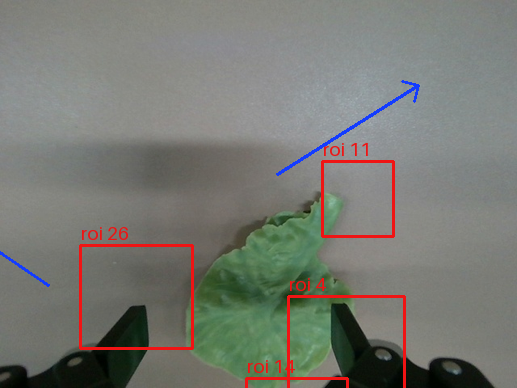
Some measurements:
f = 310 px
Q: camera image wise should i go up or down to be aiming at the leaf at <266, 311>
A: down
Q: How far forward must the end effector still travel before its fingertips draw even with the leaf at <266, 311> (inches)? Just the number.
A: 1.7
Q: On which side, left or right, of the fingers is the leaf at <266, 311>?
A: right
